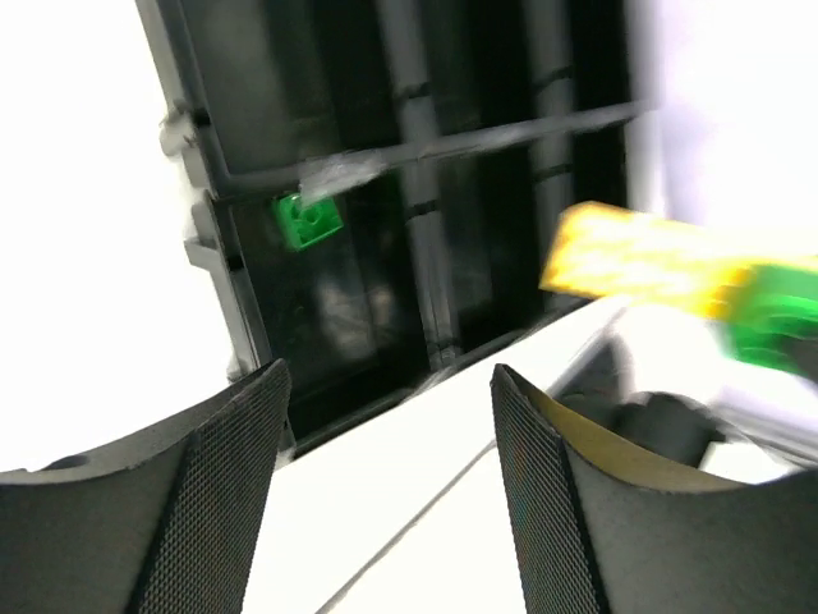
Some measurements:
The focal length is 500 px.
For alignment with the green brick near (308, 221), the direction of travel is left.
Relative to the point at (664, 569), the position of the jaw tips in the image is higher.
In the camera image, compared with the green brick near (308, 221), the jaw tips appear lower.
